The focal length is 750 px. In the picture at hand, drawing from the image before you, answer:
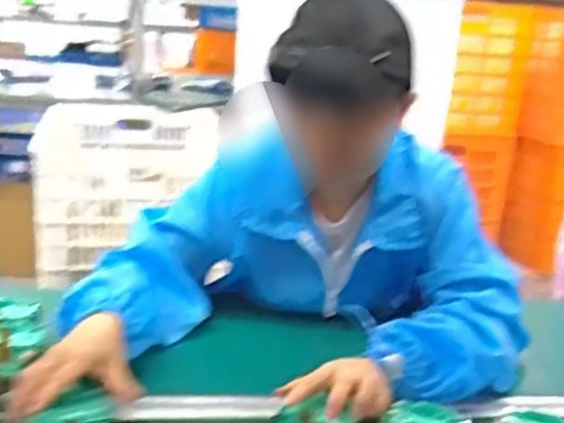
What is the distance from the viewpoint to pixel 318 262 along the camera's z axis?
0.974 meters

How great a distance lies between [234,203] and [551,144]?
146.5 cm

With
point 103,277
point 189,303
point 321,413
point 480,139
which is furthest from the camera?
point 480,139

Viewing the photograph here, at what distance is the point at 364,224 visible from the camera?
3.190 feet

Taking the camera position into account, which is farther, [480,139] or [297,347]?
[480,139]

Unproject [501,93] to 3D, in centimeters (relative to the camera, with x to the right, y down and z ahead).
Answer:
(60.0, -32.3, 205.5)

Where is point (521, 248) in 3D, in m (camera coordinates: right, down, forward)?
(0.721, 0.111, 2.244)

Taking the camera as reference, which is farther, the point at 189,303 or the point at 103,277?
the point at 189,303

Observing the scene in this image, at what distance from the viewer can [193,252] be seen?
972 millimetres

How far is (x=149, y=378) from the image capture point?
2.943 ft

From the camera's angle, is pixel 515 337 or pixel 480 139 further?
pixel 480 139

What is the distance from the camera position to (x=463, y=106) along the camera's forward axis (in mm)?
2064

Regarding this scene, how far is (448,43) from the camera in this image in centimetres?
154.4

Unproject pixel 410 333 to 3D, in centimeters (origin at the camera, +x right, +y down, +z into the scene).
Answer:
(14.4, 13.7, 83.4)

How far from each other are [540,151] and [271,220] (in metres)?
1.430

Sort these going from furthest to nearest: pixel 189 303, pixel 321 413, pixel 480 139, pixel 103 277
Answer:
pixel 480 139 > pixel 189 303 > pixel 103 277 > pixel 321 413

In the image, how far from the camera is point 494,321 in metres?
0.896

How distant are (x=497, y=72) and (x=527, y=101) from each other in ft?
0.697

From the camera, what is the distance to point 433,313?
883 mm

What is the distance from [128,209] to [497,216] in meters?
1.075

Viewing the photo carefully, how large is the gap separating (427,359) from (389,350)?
0.043 m

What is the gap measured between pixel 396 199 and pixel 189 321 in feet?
0.994

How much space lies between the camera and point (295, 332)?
0.978 m
